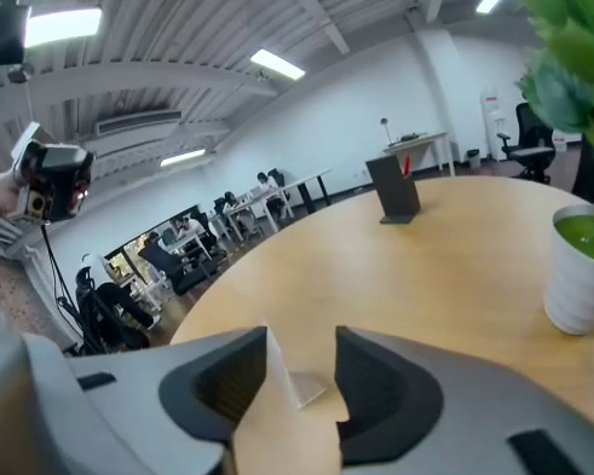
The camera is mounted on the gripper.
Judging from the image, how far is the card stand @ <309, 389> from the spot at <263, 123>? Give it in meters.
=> Approx. 4.94 meters
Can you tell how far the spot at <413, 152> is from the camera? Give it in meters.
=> Approx. 3.01 meters
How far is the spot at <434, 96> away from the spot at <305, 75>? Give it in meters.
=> Approx. 2.57 meters
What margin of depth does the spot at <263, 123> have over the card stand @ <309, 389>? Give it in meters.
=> Approx. 3.86 meters
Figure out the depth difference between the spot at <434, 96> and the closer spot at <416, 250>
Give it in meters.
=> Approx. 2.00 meters
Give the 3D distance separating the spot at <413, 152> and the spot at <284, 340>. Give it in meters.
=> Approx. 4.02 meters
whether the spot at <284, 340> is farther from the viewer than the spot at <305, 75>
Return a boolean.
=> False
